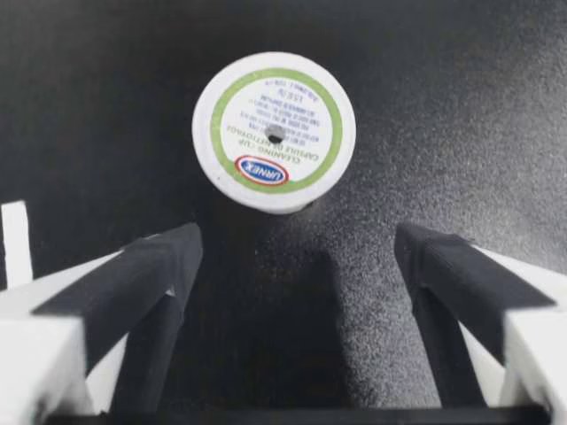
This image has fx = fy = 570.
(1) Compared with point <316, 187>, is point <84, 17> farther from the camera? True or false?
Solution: true
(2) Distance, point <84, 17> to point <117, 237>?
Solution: Between point <84, 17> and point <117, 237>, the distance is 91 mm.
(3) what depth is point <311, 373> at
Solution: The z-distance from the camera to point <311, 373> is 197 mm.
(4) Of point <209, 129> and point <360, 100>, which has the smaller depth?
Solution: In this photo, of point <209, 129> and point <360, 100>, the one closer to the camera is point <209, 129>.
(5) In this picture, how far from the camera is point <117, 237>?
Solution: Point <117, 237> sits 206 mm from the camera.
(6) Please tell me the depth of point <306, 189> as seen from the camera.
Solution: The depth of point <306, 189> is 170 mm.
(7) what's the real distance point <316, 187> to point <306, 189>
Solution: The direct distance between point <316, 187> and point <306, 189> works out to 3 mm.
